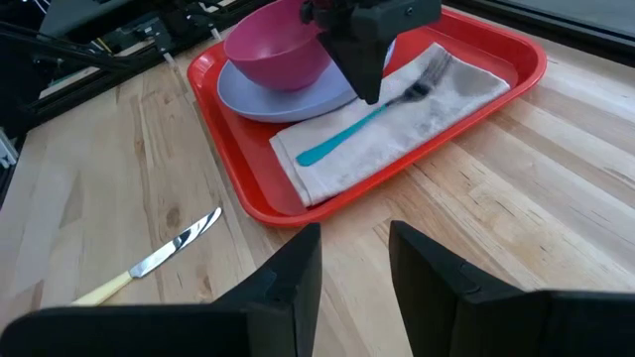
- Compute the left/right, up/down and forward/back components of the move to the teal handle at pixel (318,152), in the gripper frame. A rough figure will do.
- 0.02m to the left, 0.04m down, 0.24m forward
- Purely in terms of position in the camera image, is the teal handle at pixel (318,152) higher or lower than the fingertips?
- Higher
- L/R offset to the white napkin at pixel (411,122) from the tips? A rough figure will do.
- 0.08m to the right
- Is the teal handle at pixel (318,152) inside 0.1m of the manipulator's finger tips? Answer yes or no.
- No
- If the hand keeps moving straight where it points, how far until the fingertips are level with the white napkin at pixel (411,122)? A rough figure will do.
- 0.24m
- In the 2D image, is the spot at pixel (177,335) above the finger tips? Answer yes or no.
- No
